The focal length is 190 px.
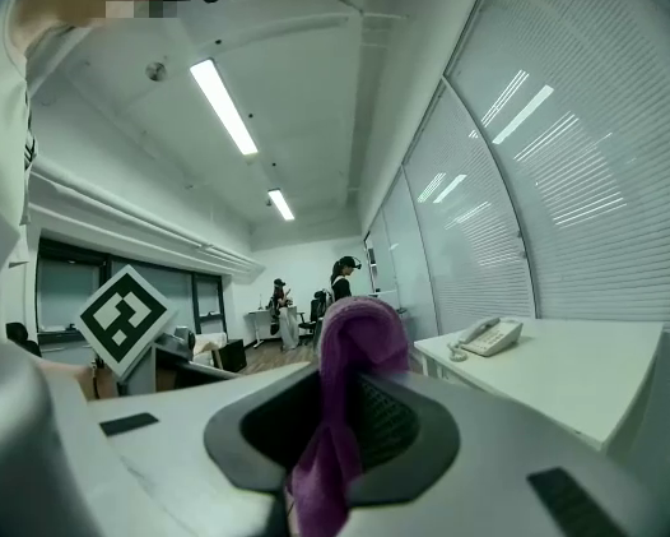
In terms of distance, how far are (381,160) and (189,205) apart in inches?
125.36

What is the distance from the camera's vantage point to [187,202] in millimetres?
2657

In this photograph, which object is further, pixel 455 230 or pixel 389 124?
pixel 389 124

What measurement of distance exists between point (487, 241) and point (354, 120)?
2.444 m

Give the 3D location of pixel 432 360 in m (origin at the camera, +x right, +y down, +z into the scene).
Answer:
(0.454, 0.429, 0.796)

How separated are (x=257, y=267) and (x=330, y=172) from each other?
115.35 inches

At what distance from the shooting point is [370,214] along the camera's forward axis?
12.773 ft

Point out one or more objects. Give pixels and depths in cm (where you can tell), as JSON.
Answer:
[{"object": "table", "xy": [585, 382]}, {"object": "cloth", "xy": [356, 336], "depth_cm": 9.7}]

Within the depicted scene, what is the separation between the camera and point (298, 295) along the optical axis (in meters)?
4.941

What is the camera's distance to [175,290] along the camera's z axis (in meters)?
2.729

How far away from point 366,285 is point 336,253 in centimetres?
114.5

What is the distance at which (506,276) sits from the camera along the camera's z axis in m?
0.882

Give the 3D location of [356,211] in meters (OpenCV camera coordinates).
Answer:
(0.595, -1.618, 5.279)

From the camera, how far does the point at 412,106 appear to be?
4.592 feet

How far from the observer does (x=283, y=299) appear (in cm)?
414.4

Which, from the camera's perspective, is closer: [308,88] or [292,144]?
[308,88]

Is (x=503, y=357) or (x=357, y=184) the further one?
(x=357, y=184)

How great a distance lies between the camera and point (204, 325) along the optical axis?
330.5cm
